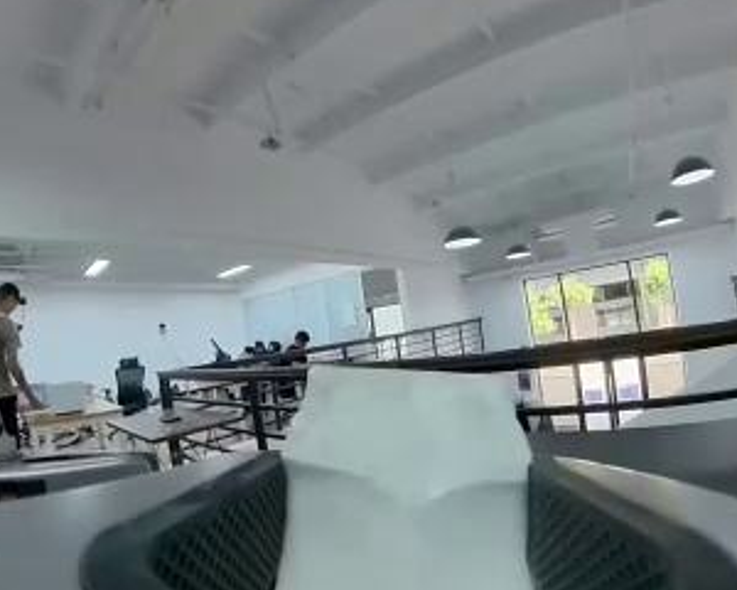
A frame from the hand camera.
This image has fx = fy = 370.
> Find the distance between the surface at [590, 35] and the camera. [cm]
302.1cm
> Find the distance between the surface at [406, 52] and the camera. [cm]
346.4cm
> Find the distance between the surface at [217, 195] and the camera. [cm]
430.1cm
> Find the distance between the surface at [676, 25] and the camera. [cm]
262.4cm
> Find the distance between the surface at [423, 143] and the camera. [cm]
543.5cm
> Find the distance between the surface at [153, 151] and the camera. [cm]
373.0cm
